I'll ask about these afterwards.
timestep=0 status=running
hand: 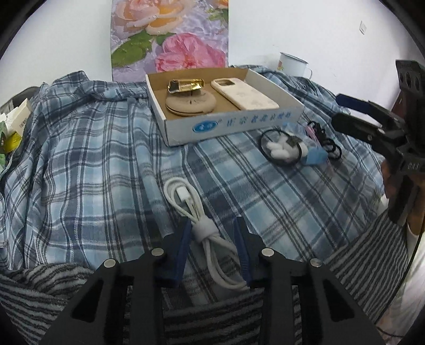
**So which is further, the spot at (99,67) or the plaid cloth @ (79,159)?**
The spot at (99,67).

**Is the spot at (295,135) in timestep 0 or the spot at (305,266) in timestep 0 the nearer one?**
The spot at (305,266) in timestep 0.

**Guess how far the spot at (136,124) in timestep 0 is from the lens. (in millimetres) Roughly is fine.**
184 mm.

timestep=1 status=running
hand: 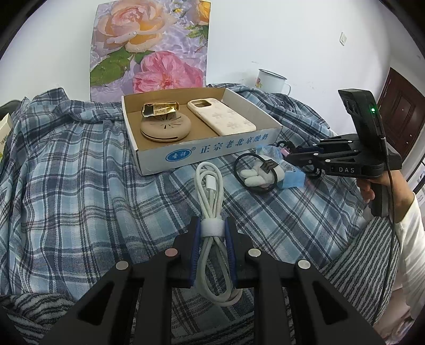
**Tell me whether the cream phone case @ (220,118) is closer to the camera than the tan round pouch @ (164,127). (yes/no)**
No.

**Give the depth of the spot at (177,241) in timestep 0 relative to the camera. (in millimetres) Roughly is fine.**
86 mm.

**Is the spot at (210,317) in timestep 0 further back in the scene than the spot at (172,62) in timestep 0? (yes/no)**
No.

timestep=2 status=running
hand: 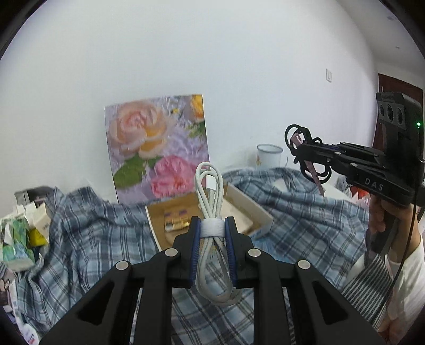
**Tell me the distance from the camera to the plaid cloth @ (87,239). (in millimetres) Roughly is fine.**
286 mm.

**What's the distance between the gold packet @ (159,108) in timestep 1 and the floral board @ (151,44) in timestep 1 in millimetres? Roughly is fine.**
225 mm.

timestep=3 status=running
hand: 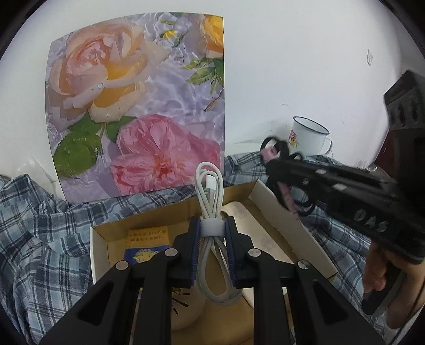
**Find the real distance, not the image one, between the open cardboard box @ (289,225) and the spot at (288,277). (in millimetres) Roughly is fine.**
153 mm.

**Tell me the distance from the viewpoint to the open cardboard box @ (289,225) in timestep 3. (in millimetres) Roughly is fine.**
199 mm.

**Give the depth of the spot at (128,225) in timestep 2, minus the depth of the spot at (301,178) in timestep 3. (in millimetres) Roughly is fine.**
239 mm.

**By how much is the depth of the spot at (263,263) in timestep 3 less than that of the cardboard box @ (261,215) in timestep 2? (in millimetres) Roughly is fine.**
297 mm.

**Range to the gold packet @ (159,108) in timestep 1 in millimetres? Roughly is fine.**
221 mm.

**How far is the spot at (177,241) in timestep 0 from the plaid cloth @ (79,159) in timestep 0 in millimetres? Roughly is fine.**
181 mm.

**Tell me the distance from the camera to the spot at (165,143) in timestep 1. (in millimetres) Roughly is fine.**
226 mm.

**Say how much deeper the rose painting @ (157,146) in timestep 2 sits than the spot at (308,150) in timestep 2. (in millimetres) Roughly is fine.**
281 mm.

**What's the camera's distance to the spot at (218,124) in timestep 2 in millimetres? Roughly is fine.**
585 mm.

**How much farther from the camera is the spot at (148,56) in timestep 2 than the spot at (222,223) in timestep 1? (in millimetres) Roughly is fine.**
254 mm.

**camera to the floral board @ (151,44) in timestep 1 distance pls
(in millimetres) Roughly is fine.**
267 mm.

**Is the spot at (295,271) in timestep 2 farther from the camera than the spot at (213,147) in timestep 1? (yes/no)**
No.

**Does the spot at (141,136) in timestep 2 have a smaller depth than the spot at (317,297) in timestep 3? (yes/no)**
No.

